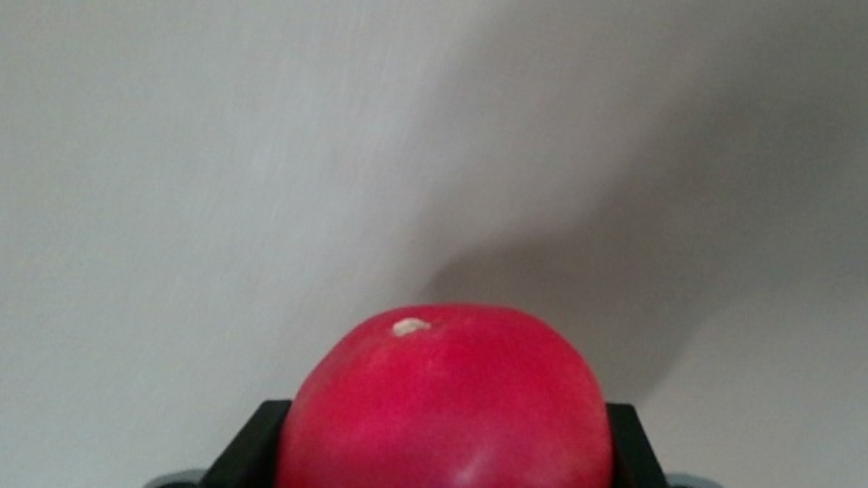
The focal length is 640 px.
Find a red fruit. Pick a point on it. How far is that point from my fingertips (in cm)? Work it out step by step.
Where the fingertips would meet: pixel (453, 427), depth ≈ 16.4 cm
Red fruit: pixel (445, 449), depth ≈ 11.6 cm
Forward = object depth - fingertip depth = 11.6 - 16.4 = -4.8 cm
Right of the fingertips ≈ 0.2 cm
Down from the fingertips ≈ -1.3 cm
Distance = √(forward² + right² + down²) = √((-4.8)² + 0.2² + (-1.3)²) = 5.0 cm
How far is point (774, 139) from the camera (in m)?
0.188
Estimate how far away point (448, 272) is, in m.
0.205
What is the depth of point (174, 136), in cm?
20.4
